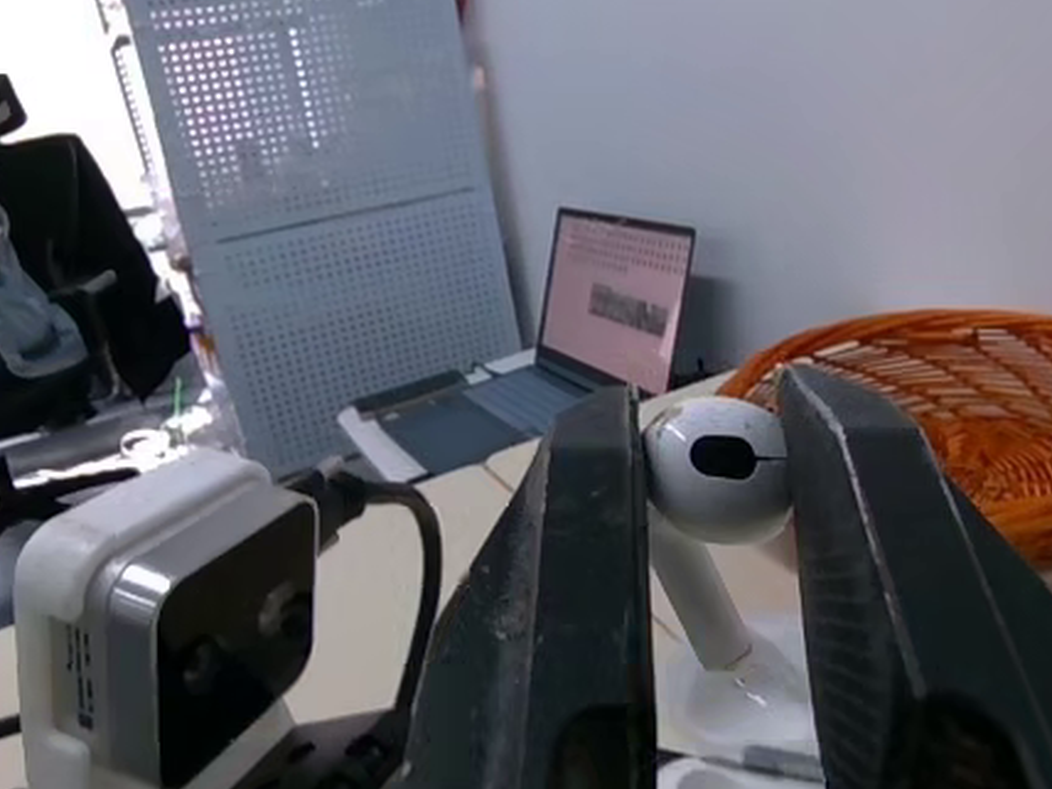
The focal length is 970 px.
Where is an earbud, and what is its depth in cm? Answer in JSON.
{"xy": [716, 451], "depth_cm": 9.8}
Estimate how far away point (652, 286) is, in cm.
106.3
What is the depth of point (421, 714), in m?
0.062
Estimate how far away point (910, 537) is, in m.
0.070
